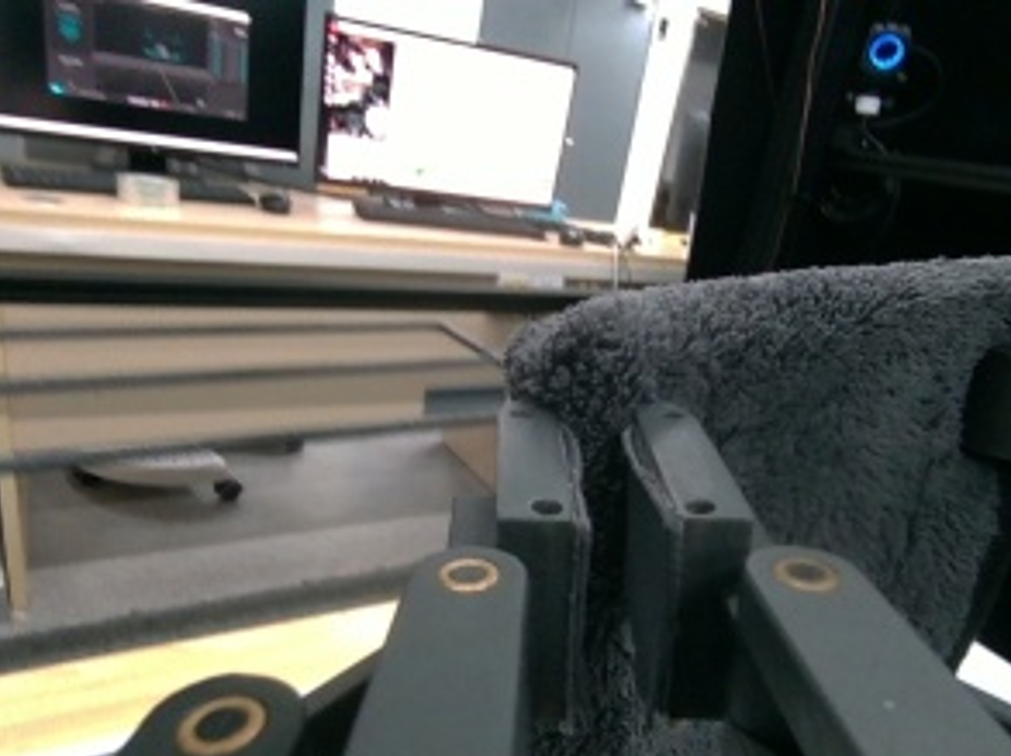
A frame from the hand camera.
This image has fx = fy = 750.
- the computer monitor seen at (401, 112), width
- 33.3 centimeters
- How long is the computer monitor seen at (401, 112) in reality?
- 60.6 centimeters
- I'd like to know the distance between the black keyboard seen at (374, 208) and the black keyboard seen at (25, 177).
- 65.5 centimeters
